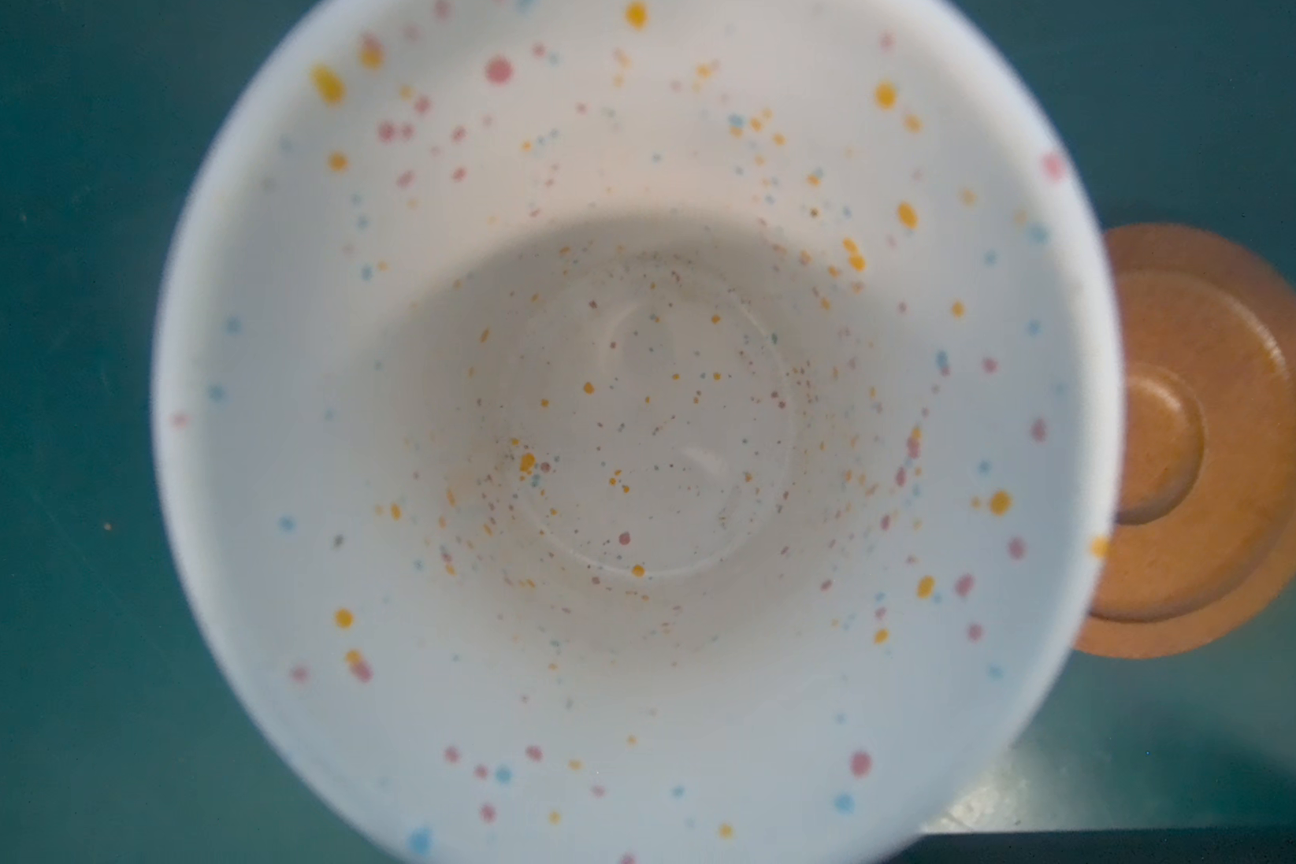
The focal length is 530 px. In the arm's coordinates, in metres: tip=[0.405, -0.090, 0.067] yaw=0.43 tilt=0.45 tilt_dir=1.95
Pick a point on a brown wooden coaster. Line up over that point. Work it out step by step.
Brown wooden coaster: pixel (1235, 409)
Going straight down, the gripper lands at: (657, 619)
Offset right in the image ≈ 0.159 m
Offset up in the image ≈ 0.056 m
Image right, in the arm's axes = (cos(yaw), sin(yaw)) = (cos(0.43), sin(0.43)) = (0.909, 0.417)
Image up, in the arm's axes = (-sin(yaw), cos(yaw)) = (-0.417, 0.909)
Move = offset right * image right + offset up * image up = 0.159 * (0.909, 0.417) + 0.056 * (-0.417, 0.909) = (0.121, 0.117) m
Goal = tip + move = (0.405, -0.090) + (0.121, 0.117) = (0.526, 0.027) m
Distance to move = sqrt(0.121^2 + 0.117^2) = 0.168 m
Lined up before moving (within 0.02 m)? 0.168 >= 0.02, so no
